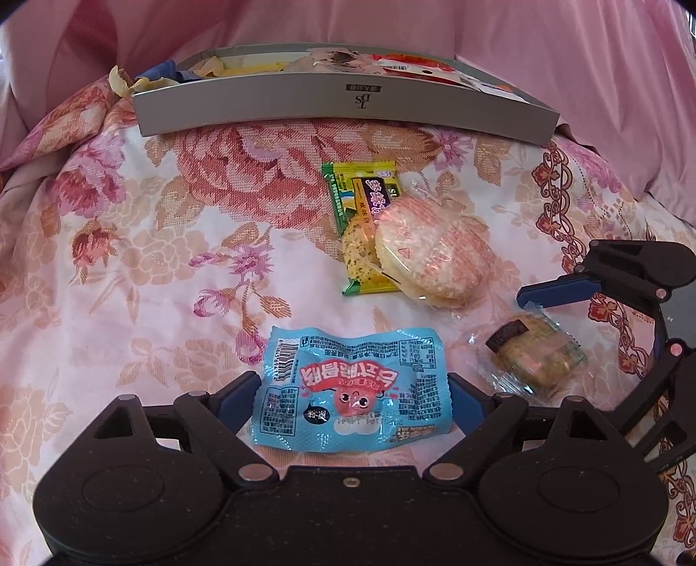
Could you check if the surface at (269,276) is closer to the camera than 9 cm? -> nope
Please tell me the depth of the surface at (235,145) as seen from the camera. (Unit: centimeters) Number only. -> 21.0
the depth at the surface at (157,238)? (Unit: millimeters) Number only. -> 202
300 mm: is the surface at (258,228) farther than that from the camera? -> nope
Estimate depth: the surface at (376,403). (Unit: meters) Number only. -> 0.133
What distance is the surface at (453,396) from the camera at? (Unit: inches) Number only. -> 5.1
